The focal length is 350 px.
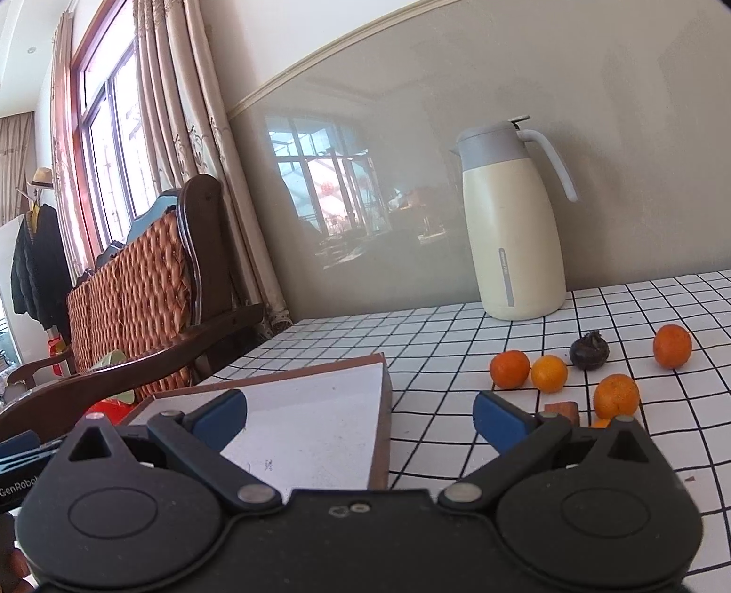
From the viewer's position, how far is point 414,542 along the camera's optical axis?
44 mm

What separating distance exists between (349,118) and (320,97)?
0.293 ft

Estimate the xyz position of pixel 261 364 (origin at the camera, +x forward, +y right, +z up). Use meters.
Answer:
(0.586, -0.181, -0.117)

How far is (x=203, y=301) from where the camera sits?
71.7cm

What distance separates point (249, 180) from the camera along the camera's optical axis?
0.812 meters

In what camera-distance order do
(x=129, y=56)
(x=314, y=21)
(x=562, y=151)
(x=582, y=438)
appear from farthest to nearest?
(x=129, y=56), (x=314, y=21), (x=562, y=151), (x=582, y=438)

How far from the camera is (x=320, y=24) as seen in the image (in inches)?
23.81

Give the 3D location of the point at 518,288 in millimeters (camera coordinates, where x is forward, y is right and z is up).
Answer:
(443, 205, 11)

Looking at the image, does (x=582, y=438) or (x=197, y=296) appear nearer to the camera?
(x=582, y=438)

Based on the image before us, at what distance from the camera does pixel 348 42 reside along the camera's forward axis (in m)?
0.578

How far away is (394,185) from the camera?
2.101 feet

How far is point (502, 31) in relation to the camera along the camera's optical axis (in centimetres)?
44.3

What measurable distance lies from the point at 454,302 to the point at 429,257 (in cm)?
9.6

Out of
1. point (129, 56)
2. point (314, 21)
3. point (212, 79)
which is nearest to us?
point (314, 21)

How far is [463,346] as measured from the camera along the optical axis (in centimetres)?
44.1

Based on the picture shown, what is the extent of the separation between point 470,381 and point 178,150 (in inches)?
35.19

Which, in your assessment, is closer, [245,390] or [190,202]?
[245,390]

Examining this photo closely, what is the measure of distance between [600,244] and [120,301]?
4.332ft

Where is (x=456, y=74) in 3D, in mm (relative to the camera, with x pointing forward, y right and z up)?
(513, 160, 391)

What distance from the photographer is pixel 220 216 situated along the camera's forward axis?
30.94 inches

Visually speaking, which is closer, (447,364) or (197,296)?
(447,364)

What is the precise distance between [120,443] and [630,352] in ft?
1.328

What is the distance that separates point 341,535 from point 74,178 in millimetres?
2404
